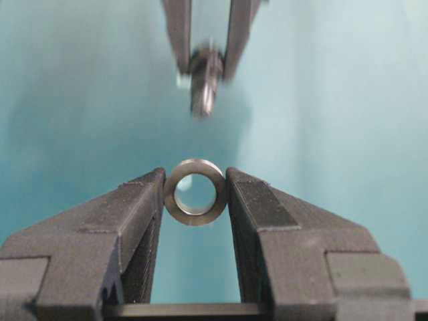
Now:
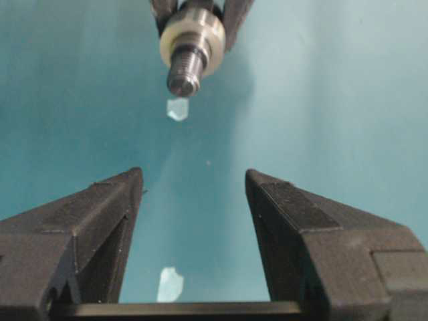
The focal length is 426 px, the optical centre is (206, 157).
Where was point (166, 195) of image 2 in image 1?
[179, 243]
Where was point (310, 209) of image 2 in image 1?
on the gripper
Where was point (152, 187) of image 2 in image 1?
[167, 236]
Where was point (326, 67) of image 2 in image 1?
[314, 128]
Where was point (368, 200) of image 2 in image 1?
hidden
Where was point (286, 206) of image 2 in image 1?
on the gripper
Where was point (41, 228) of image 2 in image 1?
on the gripper
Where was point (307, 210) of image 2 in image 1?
on the gripper
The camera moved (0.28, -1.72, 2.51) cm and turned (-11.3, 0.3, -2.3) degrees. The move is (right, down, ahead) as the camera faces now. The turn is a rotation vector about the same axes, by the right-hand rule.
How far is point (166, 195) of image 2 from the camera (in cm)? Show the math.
Match in image 1: (179, 243)
Lens distortion: small
Corrected for the turn = (179, 243) rotated by (11.3, -0.3, 2.3) degrees = (176, 157)
Disparity in y = 157 - 195 = -38 px
Pixels from centre = 157 - 157 = 0 px
Depth = (focal length * move down - pixels from centre * move ahead) / disparity = (426 * (-1.72) - 0 * 2.51) / (-38) = (-732.72 - 0) / (-38) = -732.72 / (-38) = 19.3 cm
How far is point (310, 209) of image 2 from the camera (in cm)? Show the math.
Match in image 1: it moves with the camera, so can't triangulate
Depth ≈ 9.5 cm
